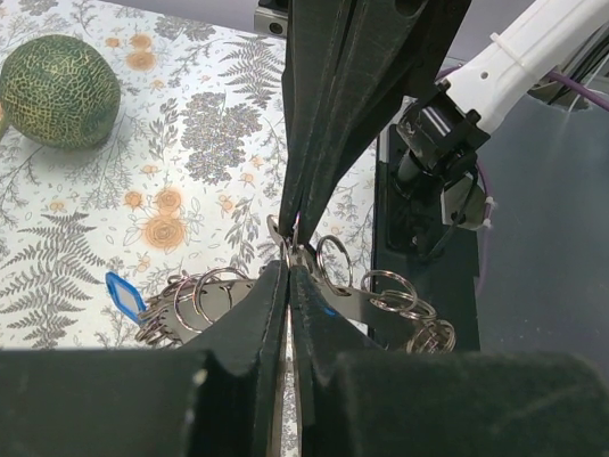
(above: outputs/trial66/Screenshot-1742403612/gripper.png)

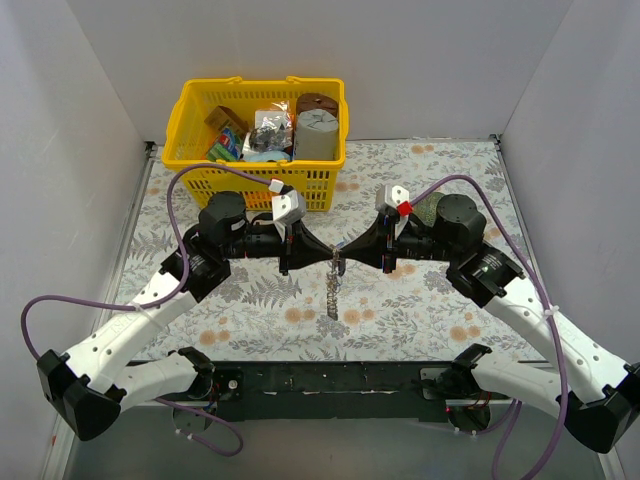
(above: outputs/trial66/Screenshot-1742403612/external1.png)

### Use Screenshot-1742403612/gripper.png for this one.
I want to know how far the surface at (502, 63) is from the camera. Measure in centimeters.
42.0 cm.

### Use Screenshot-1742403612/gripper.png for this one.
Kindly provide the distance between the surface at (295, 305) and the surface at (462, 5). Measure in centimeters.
Around 11.6 cm.

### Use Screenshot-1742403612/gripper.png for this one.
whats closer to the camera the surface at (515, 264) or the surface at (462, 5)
Pretty sure it's the surface at (462, 5).

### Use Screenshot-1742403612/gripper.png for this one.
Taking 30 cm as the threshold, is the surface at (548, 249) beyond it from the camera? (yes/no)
Yes

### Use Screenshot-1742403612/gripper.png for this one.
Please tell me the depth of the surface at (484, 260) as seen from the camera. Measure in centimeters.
54.8 cm.

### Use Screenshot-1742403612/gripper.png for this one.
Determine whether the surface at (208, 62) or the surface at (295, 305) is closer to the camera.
That's the surface at (295, 305).

